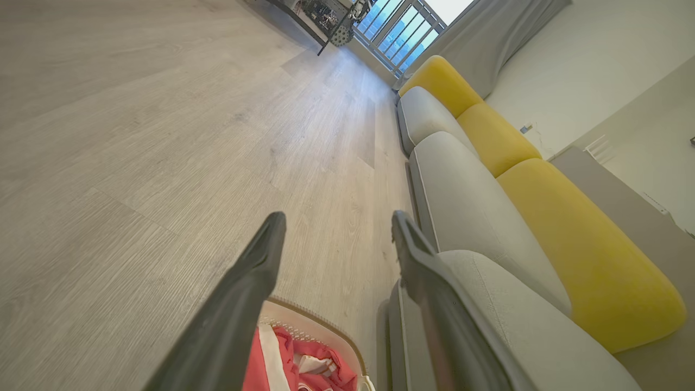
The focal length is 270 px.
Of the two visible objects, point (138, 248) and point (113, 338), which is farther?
point (138, 248)

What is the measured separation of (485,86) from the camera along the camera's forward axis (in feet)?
10.652

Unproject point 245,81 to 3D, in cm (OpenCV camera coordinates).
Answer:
(-43.5, -46.0, 115.0)

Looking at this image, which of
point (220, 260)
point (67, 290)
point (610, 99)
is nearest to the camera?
point (67, 290)

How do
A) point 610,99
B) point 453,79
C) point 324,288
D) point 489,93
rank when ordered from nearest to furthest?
point 324,288, point 610,99, point 453,79, point 489,93

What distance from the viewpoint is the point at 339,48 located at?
2.965 m

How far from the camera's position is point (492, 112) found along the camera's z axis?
96.65 inches

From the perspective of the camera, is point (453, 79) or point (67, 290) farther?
point (453, 79)

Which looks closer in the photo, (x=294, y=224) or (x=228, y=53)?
(x=294, y=224)

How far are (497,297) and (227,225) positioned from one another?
638 millimetres

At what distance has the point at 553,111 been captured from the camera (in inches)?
88.13

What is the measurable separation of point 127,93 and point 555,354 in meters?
1.182

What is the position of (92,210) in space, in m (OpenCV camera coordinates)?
(-0.476, 0.045, 0.482)

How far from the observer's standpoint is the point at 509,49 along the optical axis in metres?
3.142

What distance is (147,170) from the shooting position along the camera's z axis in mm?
605

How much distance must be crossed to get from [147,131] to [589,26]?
3737mm

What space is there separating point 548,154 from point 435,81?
4.240ft

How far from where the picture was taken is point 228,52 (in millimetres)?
1223

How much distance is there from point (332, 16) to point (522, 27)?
88.26 inches

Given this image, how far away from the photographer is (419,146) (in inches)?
70.70

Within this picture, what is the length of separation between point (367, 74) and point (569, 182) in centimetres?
226.1

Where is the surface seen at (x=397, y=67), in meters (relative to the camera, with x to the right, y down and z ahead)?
(0.738, -1.675, 3.676)

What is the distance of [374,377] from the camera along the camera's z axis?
642mm
